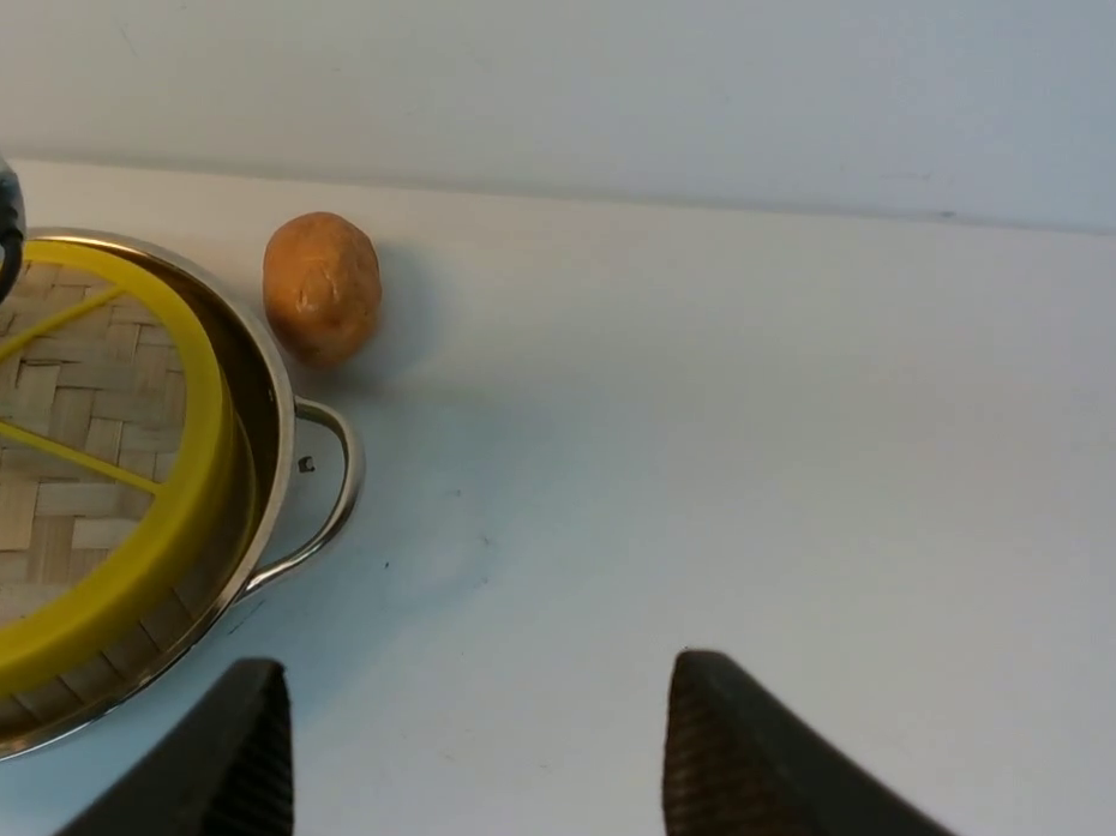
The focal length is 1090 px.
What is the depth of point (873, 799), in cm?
8.5
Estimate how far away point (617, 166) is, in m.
0.623
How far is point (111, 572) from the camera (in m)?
0.418
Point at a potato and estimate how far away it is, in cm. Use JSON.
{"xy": [318, 256], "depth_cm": 54.5}
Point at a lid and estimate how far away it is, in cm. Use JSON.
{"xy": [58, 495], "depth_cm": 42.9}
